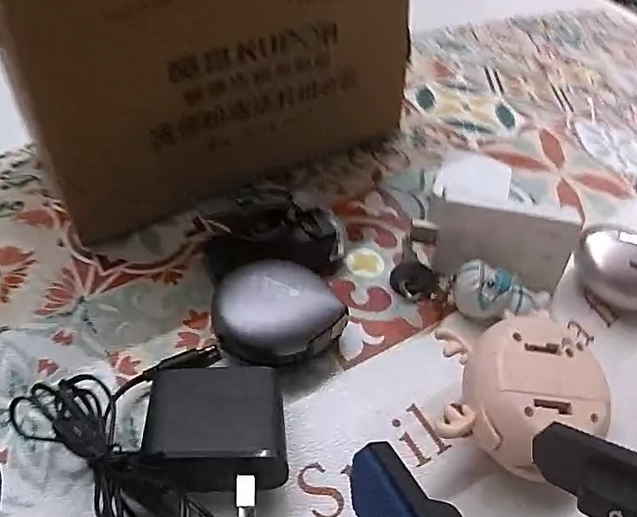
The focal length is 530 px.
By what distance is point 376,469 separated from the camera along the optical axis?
0.107m

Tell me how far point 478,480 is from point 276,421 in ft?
0.292

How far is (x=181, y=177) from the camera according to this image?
276 millimetres

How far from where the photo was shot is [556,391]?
7.42 inches

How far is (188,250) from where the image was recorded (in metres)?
0.280

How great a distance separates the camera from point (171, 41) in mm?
223

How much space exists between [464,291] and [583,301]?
8.4 cm

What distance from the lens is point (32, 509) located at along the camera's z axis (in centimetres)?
17.2

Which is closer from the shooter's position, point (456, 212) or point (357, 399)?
point (357, 399)

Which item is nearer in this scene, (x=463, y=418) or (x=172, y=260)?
(x=463, y=418)

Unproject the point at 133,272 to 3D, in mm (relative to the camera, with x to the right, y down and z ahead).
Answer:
(-96, 7, 267)

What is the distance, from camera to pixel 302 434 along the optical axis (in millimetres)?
209

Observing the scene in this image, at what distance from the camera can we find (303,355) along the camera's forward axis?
219 millimetres

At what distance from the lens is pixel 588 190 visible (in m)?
0.342

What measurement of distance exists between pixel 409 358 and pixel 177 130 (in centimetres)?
15.7

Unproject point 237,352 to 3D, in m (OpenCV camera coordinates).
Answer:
(-0.033, 0.039, 0.217)

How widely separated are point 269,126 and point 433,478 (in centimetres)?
19.7

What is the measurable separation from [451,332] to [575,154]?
0.219 meters

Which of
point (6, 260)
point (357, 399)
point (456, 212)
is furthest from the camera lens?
point (6, 260)

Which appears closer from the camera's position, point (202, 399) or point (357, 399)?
point (202, 399)

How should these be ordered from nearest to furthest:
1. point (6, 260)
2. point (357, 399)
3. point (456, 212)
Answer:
point (357, 399)
point (456, 212)
point (6, 260)

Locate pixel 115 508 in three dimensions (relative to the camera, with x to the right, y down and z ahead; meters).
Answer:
(-0.066, 0.086, 0.159)

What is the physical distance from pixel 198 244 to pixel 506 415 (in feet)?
0.595
